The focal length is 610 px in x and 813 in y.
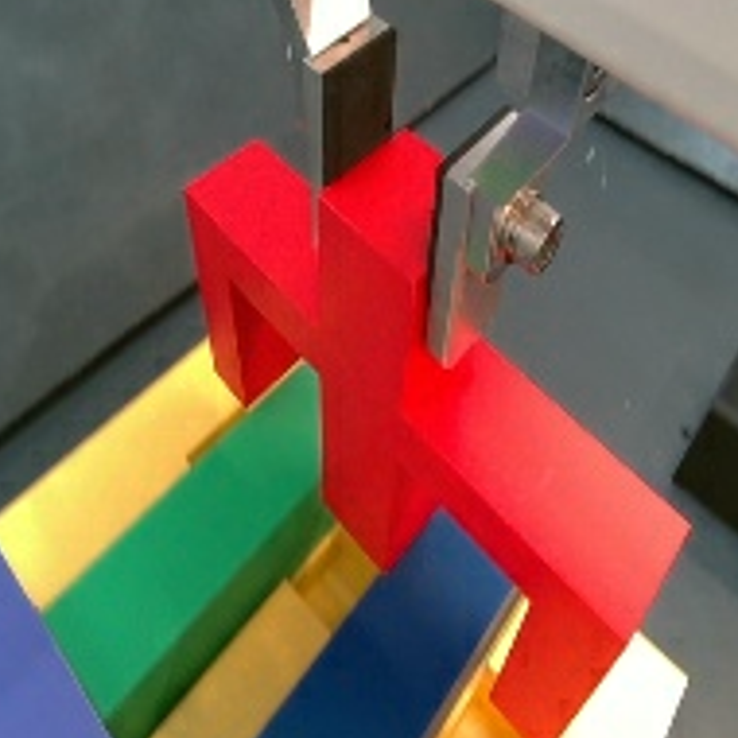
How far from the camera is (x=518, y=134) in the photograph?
0.356 ft

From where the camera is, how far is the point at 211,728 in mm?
200

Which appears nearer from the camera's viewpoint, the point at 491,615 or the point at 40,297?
the point at 491,615

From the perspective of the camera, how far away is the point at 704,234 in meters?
0.46

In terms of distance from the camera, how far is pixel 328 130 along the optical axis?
13.4cm

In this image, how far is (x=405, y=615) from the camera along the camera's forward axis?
0.20 metres

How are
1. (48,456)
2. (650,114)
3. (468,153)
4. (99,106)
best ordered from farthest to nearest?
(650,114), (99,106), (48,456), (468,153)

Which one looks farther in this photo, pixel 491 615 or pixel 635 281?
pixel 635 281

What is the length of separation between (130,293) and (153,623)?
207mm

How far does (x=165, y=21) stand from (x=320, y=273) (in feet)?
0.97

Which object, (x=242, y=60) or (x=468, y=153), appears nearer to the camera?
(x=468, y=153)

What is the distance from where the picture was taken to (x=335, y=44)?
0.13 meters

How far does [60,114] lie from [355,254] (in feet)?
0.92

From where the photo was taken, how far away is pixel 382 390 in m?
0.15

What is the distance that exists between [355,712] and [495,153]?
0.13m

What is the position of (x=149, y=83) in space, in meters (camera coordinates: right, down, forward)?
(-0.135, -0.132, 0.374)

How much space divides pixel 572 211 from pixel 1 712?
0.43 metres

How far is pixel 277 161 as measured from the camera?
0.20 meters

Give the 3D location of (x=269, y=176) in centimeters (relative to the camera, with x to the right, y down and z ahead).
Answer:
(-3.1, -4.6, 19.4)

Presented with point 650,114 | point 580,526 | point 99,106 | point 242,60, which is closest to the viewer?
point 580,526

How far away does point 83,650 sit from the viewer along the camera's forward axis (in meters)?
0.19

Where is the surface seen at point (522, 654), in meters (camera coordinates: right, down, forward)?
(0.039, 0.055, 0.155)

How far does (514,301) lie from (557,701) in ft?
0.91
